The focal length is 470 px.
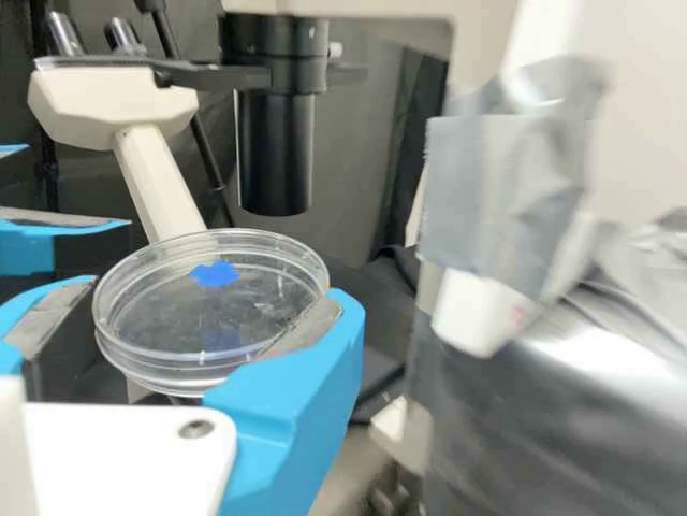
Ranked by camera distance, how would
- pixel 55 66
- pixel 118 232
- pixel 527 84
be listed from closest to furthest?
pixel 527 84, pixel 118 232, pixel 55 66

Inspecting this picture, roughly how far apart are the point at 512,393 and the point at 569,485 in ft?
0.11

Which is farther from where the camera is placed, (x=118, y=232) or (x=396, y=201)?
(x=396, y=201)

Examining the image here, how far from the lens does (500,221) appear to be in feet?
0.46

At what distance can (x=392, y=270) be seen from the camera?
86.1 centimetres

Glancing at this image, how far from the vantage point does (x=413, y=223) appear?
1.20 meters

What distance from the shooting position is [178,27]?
0.77 meters

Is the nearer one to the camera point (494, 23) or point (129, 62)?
point (494, 23)

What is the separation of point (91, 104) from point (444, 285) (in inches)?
14.43

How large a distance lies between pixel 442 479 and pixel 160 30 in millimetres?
649

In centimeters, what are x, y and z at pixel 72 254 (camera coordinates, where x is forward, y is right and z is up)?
(28.5, -16.6, 0.2)

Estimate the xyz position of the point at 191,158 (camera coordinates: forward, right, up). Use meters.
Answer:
(0.993, -0.330, 0.210)

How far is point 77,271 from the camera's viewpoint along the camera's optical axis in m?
0.29

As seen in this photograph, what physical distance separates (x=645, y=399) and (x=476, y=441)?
6.1 cm

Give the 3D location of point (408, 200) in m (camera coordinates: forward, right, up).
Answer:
(1.190, 0.154, 0.146)

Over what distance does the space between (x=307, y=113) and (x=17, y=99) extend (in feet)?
2.12

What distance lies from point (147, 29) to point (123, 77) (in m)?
0.40

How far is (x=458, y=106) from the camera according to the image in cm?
15.0

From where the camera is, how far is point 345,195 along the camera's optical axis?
1.15 m

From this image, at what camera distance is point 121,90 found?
41.0 centimetres

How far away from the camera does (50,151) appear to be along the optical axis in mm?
762

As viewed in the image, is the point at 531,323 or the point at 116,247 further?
the point at 116,247

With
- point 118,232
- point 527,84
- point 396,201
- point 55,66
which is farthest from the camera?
point 396,201
